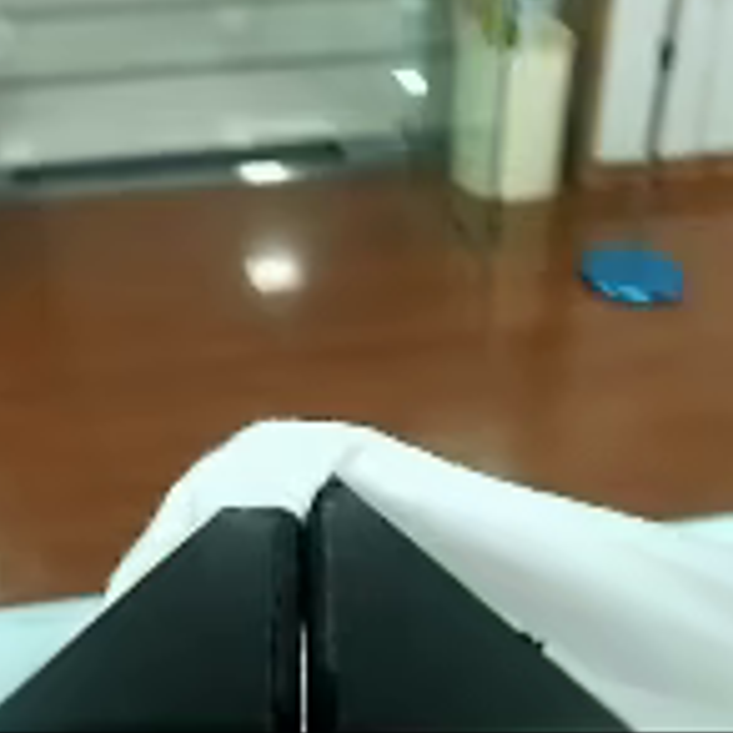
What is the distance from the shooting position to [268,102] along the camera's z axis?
2.761m

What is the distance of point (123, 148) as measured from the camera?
2.740 m

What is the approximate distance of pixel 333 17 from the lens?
2681mm

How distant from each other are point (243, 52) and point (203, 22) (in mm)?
114

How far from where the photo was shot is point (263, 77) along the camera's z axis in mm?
2726

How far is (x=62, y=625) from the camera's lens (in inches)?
37.02

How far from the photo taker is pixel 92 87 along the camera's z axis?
2638 mm

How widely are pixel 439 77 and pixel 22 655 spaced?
213.1 cm

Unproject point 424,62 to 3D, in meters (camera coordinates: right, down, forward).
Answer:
(0.134, -0.705, 2.785)

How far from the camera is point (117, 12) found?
2.565m

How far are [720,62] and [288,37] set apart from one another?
0.973m

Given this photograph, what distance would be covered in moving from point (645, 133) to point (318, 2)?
79.8cm

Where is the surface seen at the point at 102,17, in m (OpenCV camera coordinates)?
(-0.568, -0.753, 2.561)

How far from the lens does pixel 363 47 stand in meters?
2.732

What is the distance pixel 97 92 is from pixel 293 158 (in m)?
0.475

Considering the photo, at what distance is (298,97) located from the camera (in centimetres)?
276.7

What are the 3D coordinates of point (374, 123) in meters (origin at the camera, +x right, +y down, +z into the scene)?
(0.018, -0.577, 2.845)
